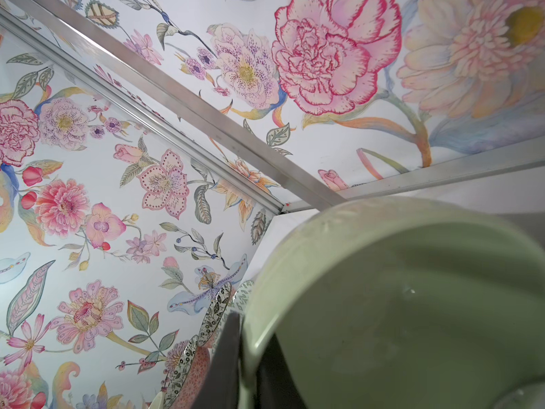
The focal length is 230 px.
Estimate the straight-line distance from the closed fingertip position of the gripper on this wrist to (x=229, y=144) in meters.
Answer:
0.10

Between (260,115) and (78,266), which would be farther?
(78,266)

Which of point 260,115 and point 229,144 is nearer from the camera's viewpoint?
point 229,144

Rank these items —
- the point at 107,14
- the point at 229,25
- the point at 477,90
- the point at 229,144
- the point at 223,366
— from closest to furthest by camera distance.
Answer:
1. the point at 223,366
2. the point at 229,144
3. the point at 477,90
4. the point at 229,25
5. the point at 107,14

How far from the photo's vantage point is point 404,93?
0.783ft

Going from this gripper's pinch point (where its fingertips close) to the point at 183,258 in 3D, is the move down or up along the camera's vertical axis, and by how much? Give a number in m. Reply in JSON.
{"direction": "down", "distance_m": 0.091}

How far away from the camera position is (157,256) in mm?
582

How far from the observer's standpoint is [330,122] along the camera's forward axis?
1.046ft

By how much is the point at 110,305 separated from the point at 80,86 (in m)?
0.54

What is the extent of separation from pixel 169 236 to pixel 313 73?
517 mm

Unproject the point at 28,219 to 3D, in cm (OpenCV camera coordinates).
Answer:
(-58.6, 3.5, 48.3)

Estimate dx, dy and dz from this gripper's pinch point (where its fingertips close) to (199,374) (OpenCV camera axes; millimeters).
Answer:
(-119, 236, 310)

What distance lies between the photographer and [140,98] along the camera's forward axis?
0.54 m

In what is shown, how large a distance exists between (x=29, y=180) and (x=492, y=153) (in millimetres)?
834

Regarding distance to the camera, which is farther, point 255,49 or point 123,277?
point 123,277

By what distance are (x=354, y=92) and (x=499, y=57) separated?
0.11 meters

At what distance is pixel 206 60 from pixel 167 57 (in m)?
0.09

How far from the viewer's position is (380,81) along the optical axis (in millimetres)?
239

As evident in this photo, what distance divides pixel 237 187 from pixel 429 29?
0.53m

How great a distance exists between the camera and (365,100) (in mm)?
264

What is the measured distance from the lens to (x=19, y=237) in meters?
0.47

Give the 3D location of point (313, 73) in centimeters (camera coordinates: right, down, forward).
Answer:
(4.6, -14.3, 26.7)

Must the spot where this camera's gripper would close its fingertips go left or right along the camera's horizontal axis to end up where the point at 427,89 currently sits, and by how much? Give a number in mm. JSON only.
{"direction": "right", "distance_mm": 154}

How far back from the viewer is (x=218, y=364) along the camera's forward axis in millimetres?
67

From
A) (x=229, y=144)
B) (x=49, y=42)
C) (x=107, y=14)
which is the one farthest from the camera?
(x=49, y=42)

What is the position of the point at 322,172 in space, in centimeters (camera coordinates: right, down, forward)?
(8.8, -5.6, 43.3)

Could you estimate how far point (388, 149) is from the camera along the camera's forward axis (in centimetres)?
30.6
